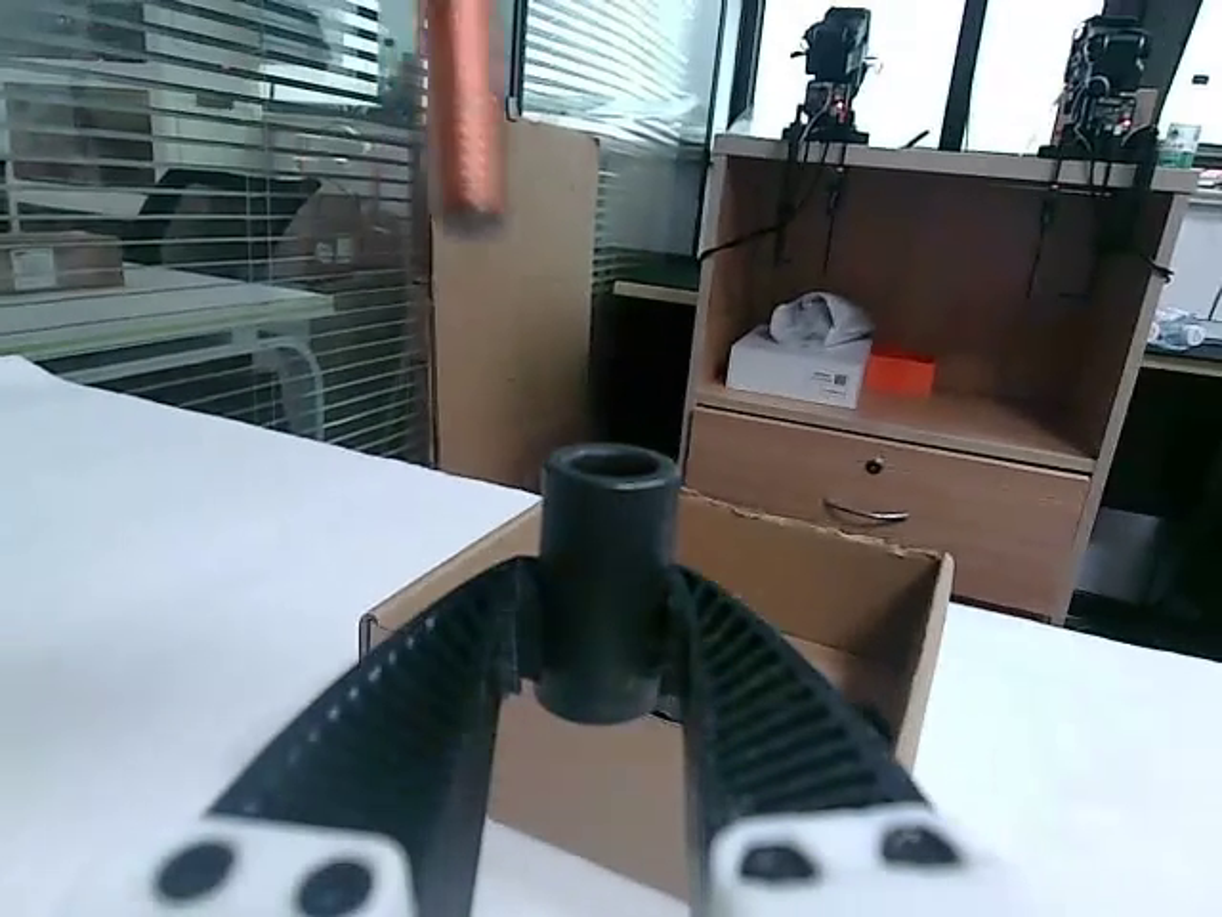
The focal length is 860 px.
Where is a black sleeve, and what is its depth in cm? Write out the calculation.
Location: (608, 554)
Opposite edges: (590, 722), (615, 445)
Apparent size = √((615 − 590)² + (722 − 445)²) = 278 px
True size ≈ 4.1 cm
Distance = focal length × true size / apparent size = 860 × 4.1 / 278 = 12.7 cm
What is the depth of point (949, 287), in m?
1.296
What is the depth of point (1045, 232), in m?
1.212
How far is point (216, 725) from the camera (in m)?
0.272
